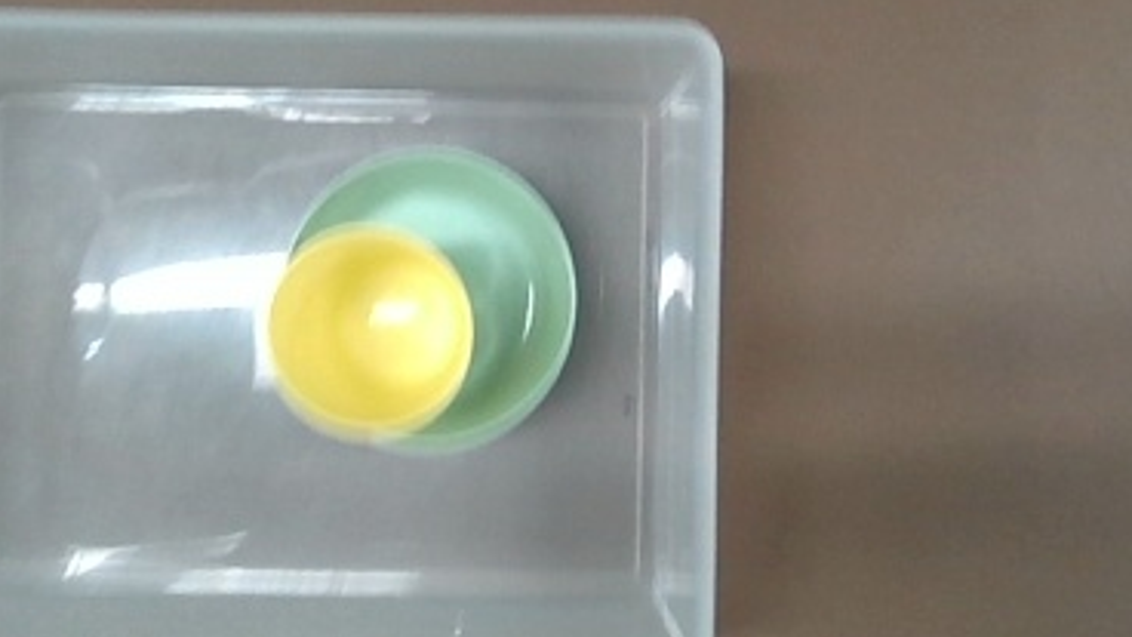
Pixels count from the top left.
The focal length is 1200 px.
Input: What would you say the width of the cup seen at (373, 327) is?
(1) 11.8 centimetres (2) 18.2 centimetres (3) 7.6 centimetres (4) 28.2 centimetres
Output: (3) 7.6 centimetres
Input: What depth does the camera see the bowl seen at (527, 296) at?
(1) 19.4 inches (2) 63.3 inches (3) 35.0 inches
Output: (1) 19.4 inches
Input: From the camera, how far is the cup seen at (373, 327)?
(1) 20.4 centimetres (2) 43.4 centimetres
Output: (2) 43.4 centimetres
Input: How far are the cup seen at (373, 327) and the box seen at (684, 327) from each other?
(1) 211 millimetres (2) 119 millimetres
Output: (2) 119 millimetres
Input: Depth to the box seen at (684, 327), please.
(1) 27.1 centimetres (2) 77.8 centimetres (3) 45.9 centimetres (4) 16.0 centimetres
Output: (3) 45.9 centimetres
